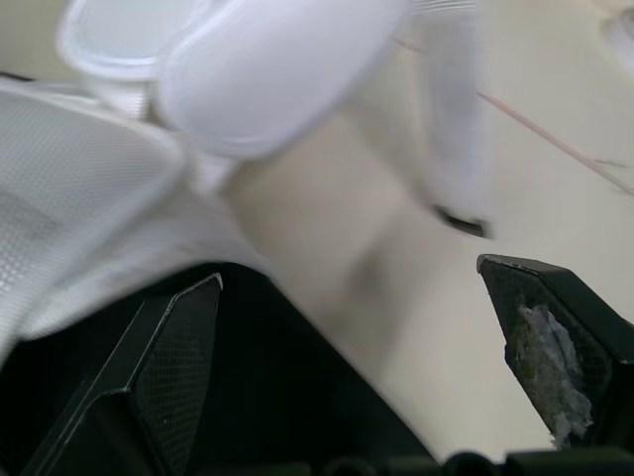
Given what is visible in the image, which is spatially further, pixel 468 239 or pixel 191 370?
pixel 468 239

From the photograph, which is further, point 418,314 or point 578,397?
point 418,314

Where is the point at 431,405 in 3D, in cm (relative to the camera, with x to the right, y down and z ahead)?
(3.9, 5.8, 13.5)

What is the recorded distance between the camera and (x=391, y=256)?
0.162m

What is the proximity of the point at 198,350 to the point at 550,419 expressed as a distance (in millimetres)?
72

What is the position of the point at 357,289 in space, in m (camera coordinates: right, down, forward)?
(0.014, 0.019, 0.151)

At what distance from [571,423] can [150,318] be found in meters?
0.079

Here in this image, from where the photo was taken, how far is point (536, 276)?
0.077 metres

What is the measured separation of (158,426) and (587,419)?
0.237 feet

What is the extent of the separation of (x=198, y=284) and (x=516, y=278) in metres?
0.071

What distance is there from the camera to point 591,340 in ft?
0.201

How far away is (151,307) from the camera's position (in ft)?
0.250

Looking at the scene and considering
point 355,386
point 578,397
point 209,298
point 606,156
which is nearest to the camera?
point 578,397

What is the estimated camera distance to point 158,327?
0.071m

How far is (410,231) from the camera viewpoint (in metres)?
0.169

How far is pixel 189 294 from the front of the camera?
84mm

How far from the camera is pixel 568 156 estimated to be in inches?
8.75

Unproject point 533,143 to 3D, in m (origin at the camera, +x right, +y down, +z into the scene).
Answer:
(0.122, -0.056, 0.219)

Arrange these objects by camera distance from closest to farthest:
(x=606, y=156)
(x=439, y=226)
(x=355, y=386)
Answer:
(x=355, y=386) < (x=439, y=226) < (x=606, y=156)

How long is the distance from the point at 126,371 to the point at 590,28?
15.54 inches

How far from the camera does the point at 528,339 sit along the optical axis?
0.079 metres

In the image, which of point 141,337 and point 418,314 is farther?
point 418,314

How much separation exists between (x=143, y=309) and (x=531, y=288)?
78mm
